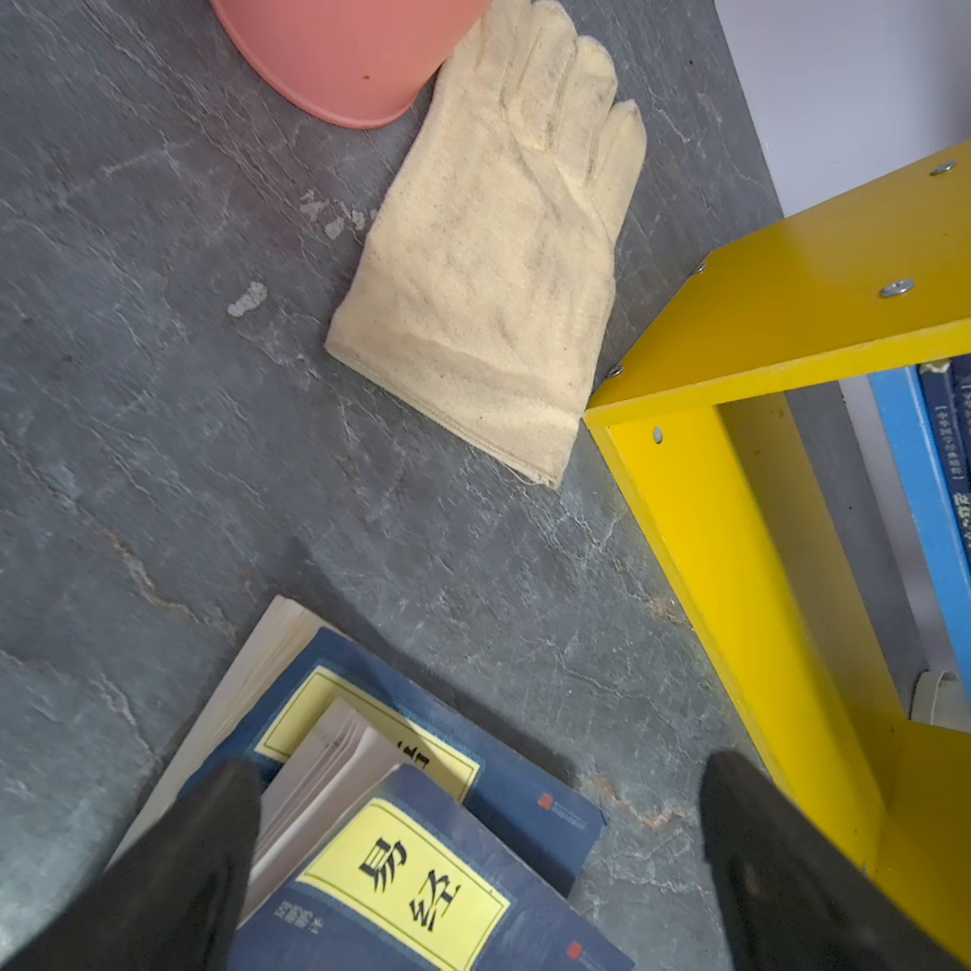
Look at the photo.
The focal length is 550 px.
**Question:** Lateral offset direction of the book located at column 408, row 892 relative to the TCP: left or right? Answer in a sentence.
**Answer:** The answer is left.

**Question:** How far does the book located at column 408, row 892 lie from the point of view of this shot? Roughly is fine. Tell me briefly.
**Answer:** Roughly 0.19m from the viewpoint.

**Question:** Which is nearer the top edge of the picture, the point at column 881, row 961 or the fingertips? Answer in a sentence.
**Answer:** The fingertips are closer to the top edge than the point at column 881, row 961.

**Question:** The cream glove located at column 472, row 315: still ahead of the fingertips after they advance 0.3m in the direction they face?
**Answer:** No

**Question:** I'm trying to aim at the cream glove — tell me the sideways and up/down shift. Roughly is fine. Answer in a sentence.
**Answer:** The move is 0.01m to the right and 0.04m up.

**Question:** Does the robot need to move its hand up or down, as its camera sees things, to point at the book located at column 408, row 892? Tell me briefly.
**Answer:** Needs to go down.

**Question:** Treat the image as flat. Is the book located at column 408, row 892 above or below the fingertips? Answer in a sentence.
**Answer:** The book located at column 408, row 892 appears below the fingertips in the image.

